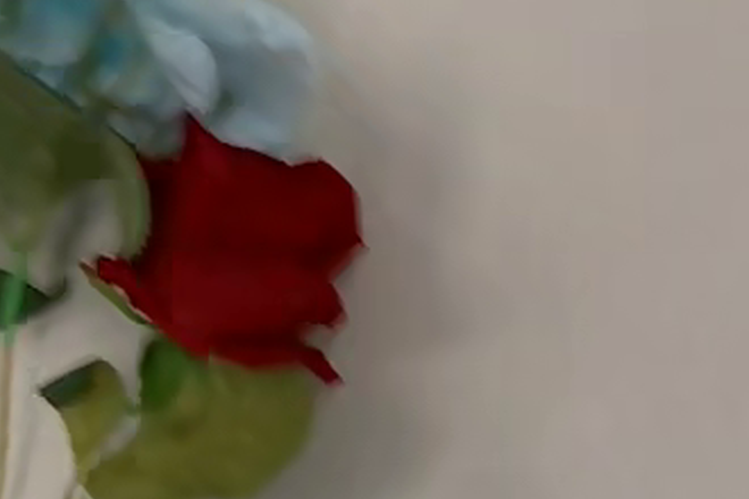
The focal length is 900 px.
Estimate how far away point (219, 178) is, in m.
0.25
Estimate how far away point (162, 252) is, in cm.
25.4
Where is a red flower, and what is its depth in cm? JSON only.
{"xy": [228, 255], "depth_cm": 25.2}
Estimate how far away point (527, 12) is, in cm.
27.9
